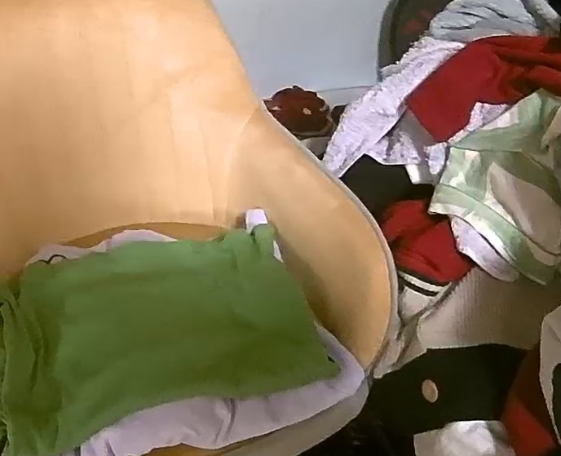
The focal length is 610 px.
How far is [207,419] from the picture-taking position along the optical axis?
584 millimetres

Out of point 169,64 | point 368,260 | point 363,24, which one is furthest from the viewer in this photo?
point 363,24

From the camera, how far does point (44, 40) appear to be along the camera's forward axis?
71.6 cm

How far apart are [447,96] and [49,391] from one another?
1.842 feet

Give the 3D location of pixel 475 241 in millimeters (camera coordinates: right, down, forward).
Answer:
(212, 10, 632)

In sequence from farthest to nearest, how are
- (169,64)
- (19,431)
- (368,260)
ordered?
(169,64) → (368,260) → (19,431)

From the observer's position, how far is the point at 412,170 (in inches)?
29.22

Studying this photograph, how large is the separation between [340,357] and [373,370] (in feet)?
0.131

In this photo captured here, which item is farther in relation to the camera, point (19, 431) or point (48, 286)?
point (48, 286)

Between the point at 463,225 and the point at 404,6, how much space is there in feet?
4.766

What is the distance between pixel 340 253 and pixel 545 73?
316mm

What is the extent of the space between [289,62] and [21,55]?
1440mm

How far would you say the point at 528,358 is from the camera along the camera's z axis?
541mm

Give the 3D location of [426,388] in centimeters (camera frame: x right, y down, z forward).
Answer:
(15.5, 16.1, 59.7)

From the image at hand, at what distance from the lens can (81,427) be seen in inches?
21.28

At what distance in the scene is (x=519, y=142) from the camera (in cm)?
62.9

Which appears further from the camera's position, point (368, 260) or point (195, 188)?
point (195, 188)

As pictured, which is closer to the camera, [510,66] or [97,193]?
[510,66]

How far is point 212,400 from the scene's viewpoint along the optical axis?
591 mm

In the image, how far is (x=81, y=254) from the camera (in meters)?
0.731

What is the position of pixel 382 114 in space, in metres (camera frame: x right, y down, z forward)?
(0.135, -0.150, 0.774)

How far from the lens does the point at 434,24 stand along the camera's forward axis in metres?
0.760

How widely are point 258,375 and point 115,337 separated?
0.157 meters
